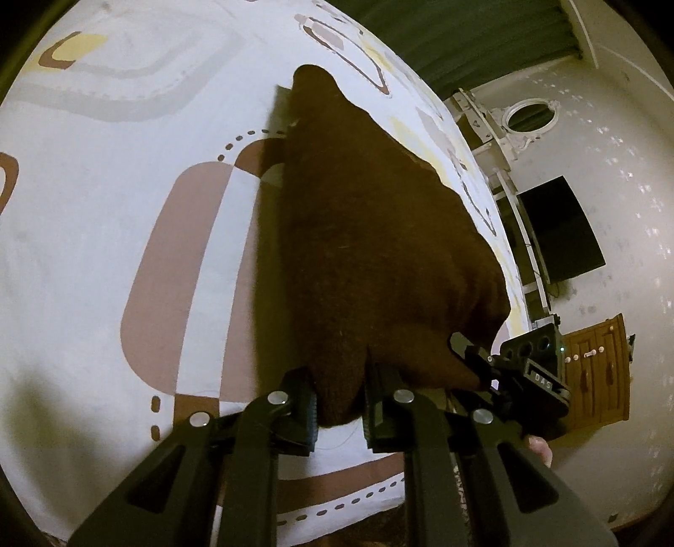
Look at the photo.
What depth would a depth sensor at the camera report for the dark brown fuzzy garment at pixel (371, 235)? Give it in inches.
4.7
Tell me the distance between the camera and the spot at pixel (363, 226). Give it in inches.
4.7
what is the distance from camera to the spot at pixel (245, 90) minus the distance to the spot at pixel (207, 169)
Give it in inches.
1.3
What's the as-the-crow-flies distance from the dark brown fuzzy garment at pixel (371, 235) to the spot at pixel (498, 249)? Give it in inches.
24.0
